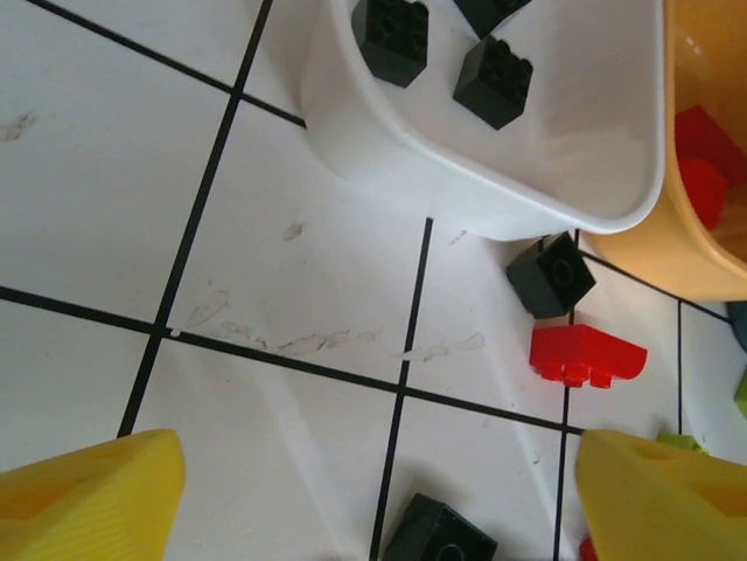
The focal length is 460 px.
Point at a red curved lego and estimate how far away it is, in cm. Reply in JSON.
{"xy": [572, 355], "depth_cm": 21.3}
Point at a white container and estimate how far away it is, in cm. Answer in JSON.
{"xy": [579, 163], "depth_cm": 24.0}
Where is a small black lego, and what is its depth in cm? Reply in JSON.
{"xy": [390, 28], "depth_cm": 20.3}
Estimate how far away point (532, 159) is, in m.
0.256
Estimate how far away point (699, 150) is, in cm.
29.7
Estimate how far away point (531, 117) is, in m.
0.263
